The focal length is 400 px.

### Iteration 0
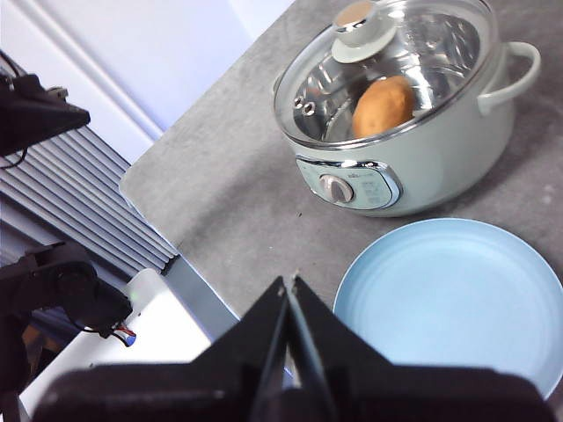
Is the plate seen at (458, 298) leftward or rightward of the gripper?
Right.


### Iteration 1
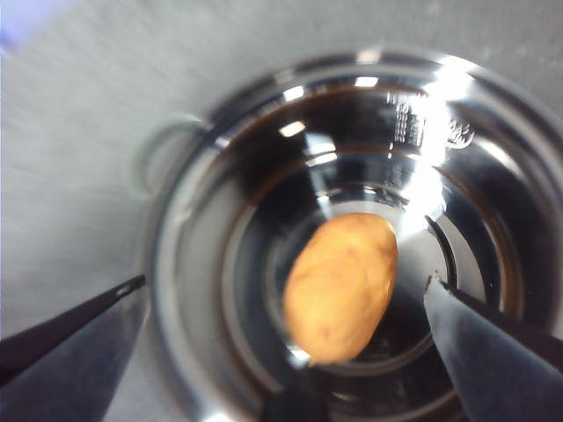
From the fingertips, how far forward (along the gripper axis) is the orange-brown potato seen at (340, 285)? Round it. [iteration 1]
0.07 m.

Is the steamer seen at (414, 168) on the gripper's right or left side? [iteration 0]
Right.

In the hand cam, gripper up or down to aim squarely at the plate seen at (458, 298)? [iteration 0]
Down.

